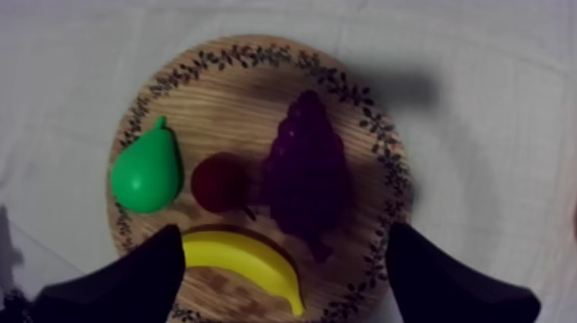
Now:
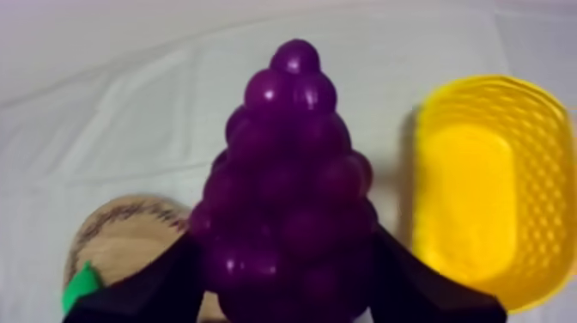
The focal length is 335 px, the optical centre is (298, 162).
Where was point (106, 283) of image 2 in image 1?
[184, 155]
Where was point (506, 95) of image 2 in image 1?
out of view
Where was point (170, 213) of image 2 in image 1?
[329, 73]
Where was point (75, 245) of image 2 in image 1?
[144, 91]
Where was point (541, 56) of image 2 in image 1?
out of view
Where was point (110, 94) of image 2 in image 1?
out of view
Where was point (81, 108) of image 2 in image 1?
out of view
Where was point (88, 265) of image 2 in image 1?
[161, 123]
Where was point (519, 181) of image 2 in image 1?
out of view
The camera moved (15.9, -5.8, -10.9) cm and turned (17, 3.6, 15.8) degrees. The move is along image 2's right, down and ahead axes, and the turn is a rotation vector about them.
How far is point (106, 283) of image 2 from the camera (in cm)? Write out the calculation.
Match in image 1: (184, 155)
Lens distortion: too large to triangulate
Estimated depth ≈ 39.8 cm
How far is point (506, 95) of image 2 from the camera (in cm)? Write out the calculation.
Match in image 1: out of view, so can't triangulate
Estimated depth ≈ 30.4 cm
